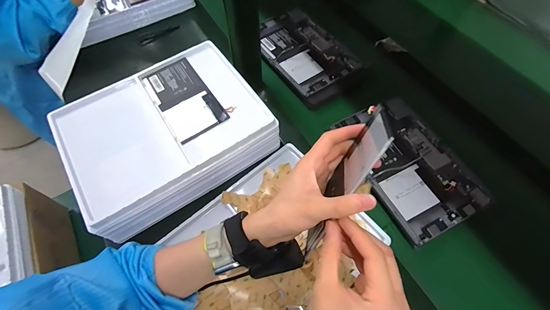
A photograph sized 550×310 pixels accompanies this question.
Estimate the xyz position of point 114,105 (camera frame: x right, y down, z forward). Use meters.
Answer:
(-0.290, -0.089, 0.530)

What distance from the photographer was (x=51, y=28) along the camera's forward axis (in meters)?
0.658

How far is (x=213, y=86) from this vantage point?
547mm

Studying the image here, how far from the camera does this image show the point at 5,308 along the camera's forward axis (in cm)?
26.3

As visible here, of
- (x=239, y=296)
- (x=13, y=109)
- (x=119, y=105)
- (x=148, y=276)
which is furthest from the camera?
(x=13, y=109)

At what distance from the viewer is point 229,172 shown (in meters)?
0.524

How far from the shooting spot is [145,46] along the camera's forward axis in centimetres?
74.1

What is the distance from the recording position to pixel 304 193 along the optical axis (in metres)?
0.308

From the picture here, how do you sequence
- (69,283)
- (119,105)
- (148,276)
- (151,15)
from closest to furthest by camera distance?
1. (69,283)
2. (148,276)
3. (119,105)
4. (151,15)

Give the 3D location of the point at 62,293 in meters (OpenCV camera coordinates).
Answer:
(-0.223, 0.145, 0.308)

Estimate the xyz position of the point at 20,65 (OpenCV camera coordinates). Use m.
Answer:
(-0.612, -0.214, 0.707)

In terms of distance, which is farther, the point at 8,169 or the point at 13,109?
the point at 8,169

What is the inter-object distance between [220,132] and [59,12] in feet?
1.667

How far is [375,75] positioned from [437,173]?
24.5 cm

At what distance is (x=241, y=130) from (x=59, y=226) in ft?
1.651

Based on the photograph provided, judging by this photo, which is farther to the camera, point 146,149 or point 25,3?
point 25,3

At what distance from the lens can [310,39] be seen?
68.6cm

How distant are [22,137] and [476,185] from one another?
1.929 meters

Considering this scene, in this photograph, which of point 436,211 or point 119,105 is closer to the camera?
point 436,211

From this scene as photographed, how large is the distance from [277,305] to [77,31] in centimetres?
67.8

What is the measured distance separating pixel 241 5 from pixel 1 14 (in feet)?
1.754

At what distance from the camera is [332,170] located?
370 mm

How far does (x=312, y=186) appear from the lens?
1.021 ft
